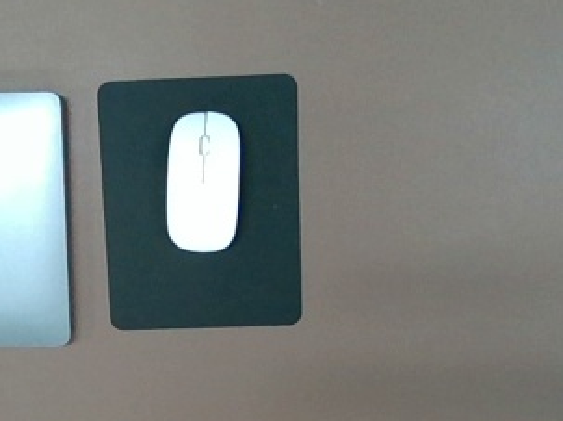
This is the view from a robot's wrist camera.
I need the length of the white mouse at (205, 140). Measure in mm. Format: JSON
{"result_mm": 113}
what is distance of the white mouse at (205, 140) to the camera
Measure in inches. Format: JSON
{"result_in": 23.0}
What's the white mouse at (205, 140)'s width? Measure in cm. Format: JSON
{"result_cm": 5.7}
